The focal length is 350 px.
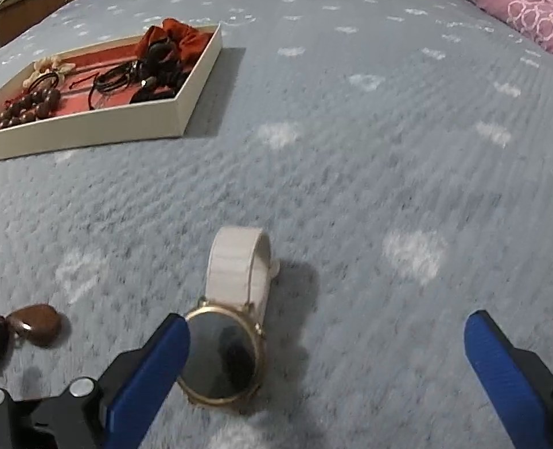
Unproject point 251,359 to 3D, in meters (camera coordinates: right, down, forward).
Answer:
(-0.011, 0.052, 0.130)

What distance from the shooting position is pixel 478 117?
0.945ft

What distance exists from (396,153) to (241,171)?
11.4 centimetres

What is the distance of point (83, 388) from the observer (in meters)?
0.070

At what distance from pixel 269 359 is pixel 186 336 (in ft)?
0.164

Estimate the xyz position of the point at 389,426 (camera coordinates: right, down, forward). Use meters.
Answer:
(0.042, 0.082, 0.120)

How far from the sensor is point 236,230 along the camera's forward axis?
0.166m

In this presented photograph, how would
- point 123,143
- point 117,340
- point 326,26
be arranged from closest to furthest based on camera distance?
1. point 117,340
2. point 123,143
3. point 326,26

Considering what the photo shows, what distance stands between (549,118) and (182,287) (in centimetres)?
39.4

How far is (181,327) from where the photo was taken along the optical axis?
0.363ft

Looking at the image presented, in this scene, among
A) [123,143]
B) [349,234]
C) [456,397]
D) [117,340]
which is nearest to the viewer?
[456,397]

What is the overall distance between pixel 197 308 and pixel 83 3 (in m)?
1.574

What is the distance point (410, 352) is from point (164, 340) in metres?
0.105

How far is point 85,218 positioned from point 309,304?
0.539 ft

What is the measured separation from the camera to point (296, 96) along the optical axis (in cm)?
32.5

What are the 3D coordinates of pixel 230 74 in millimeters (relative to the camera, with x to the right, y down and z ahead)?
(-56, -169, 377)

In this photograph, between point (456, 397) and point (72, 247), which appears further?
point (72, 247)

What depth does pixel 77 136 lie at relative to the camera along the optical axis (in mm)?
275

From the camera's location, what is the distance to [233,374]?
129mm

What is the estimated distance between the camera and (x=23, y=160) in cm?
28.3

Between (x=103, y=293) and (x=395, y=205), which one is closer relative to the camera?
(x=103, y=293)

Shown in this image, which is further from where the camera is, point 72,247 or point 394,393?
point 72,247

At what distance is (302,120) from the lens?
0.289m
